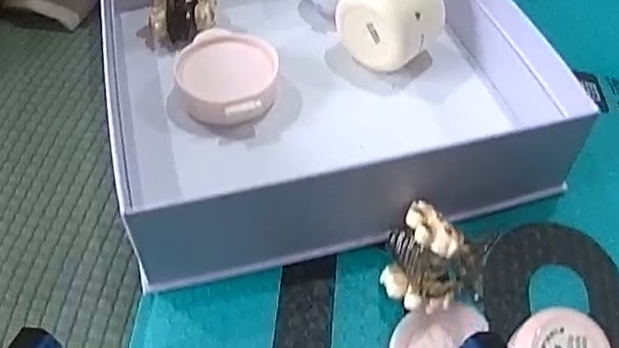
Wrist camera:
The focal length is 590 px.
<question>Imagine someone sliding the pink compact over to the flowered hair clip. Right or left, in the image?
A: right B: left</question>
<answer>A</answer>
<question>To place the pink compact at the flowered hair clip, would a person move it down or up in the picture?
A: up B: down</question>
<answer>B</answer>
<question>When the pink compact is moved to the open lilac gift box at 357,217, is the motion up or down in the image?
A: up B: down</question>
<answer>B</answer>
<question>Which direction, right or left, gets the open lilac gift box at 357,217 over to the pink compact?
A: right B: left</question>
<answer>B</answer>
<question>Can you tell me if the pink compact is narrow enough for a gripper that opens to 10 cm?
A: Yes B: No</question>
<answer>A</answer>
